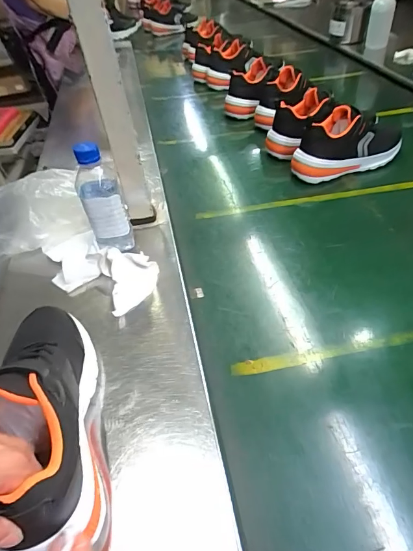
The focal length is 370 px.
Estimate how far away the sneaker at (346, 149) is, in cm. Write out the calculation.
Edges: (290, 161), (401, 133)
Real size across the view ~ 23.7 cm
Apparent size = sqrt((401 - 290)**2 + (161 - 133)**2) = 114 px
Distance = focal length * real size / apparent size = 370 * 23.7 / 114 = 76.9 cm
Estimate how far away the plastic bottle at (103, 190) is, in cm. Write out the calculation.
Edges: (88, 142), (122, 252)
Real size across the view ~ 17.2 cm
Apparent size = sqrt((122 - 88)**2 + (252 - 142)**2) = 115 px
Distance = focal length * real size / apparent size = 370 * 17.2 / 115 = 55.3 cm
